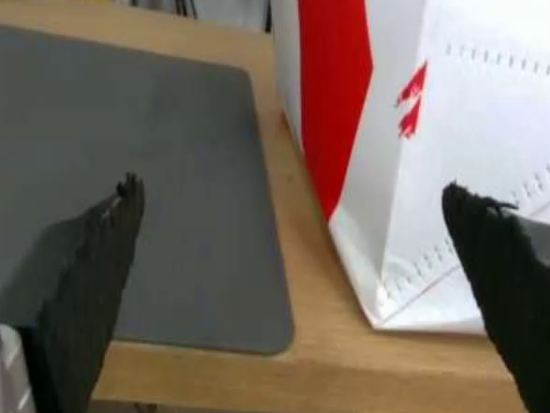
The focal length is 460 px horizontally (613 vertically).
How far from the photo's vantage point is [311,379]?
0.184 meters

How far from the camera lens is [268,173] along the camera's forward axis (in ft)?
1.032

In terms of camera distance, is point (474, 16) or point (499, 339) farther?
point (474, 16)

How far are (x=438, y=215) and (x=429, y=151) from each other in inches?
0.82

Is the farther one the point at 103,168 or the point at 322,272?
the point at 103,168

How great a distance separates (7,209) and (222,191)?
0.381 feet

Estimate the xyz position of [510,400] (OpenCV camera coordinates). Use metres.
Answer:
(0.102, 0.063, 0.201)

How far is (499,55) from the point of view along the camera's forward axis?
0.584 feet

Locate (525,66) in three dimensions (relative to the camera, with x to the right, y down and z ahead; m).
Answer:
(0.097, -0.041, 0.179)

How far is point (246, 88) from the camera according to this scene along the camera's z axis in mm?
475

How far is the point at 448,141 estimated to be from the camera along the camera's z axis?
185mm

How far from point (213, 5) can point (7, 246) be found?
268.2 cm

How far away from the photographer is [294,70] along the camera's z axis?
0.257 m

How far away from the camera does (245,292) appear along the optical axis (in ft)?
0.681

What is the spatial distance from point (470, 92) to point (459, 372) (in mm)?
88

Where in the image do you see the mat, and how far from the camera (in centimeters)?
[0, 131], 28.8 centimeters

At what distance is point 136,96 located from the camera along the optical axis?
38.7cm

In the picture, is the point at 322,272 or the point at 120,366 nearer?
the point at 120,366

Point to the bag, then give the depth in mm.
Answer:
(514, 57), 178 mm
